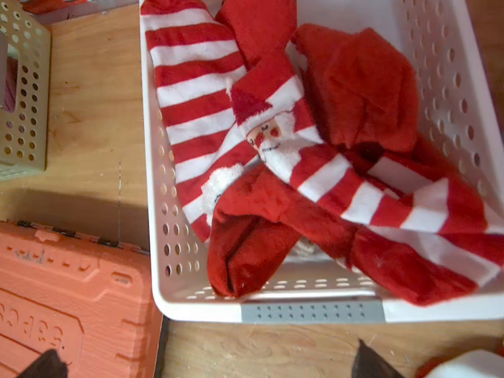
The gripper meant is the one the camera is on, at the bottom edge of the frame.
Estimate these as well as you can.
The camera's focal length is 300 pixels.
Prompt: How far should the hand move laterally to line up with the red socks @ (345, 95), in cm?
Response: Right 8.1 cm

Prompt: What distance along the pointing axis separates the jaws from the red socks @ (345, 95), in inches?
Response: 4.9 in

